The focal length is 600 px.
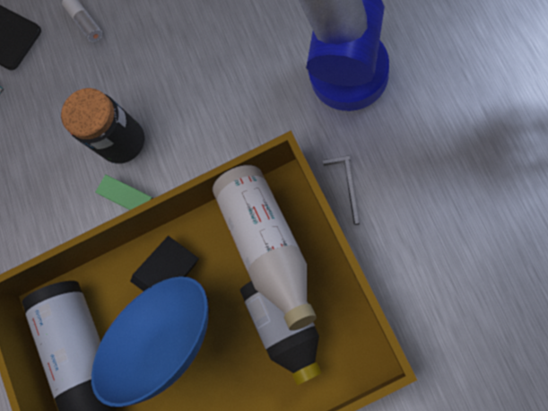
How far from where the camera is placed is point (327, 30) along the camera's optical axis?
59.8 cm

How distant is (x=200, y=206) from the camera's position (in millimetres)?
747

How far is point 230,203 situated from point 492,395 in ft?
1.17

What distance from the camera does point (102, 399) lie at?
59.3 cm

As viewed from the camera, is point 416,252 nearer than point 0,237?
Yes

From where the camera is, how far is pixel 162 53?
31.86 inches

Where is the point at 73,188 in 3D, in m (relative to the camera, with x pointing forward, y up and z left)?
(0.785, 0.021, 0.258)

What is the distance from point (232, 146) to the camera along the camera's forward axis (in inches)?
29.99

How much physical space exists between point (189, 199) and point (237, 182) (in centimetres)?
8.8

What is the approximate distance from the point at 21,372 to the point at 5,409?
8.0cm

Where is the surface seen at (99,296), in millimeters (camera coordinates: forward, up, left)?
(743, -111, 213)

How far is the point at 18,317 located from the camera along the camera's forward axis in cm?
73.6

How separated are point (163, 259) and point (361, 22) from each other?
344 millimetres

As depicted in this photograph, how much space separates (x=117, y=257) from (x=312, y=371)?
284 mm

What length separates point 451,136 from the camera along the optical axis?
71.7 cm

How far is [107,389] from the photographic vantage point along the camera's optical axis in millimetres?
615

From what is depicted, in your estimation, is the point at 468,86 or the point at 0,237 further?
the point at 0,237

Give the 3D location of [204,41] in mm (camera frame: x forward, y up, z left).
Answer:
(803, 219, 93)

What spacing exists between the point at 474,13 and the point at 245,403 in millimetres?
556

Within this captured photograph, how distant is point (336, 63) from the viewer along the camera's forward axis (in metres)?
0.64

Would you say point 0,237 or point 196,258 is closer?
point 196,258
